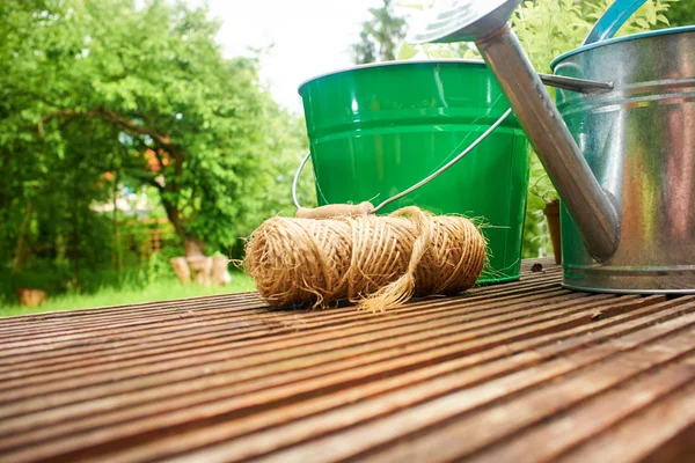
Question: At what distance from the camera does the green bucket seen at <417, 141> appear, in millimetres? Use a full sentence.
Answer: The camera is separated from the green bucket seen at <417, 141> by 911 mm.

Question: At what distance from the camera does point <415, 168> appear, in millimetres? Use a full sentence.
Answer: The camera is separated from point <415, 168> by 909 mm.

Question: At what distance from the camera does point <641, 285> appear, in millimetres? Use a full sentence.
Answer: The camera is separated from point <641, 285> by 794 mm.

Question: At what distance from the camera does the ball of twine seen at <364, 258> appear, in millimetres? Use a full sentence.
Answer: The camera is separated from the ball of twine seen at <364, 258> by 784 mm.

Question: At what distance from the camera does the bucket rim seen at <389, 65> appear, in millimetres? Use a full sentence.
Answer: The camera is separated from the bucket rim seen at <389, 65> by 905 mm.

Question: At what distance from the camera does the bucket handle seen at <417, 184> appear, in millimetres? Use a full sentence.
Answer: The camera is separated from the bucket handle seen at <417, 184> by 860 mm.

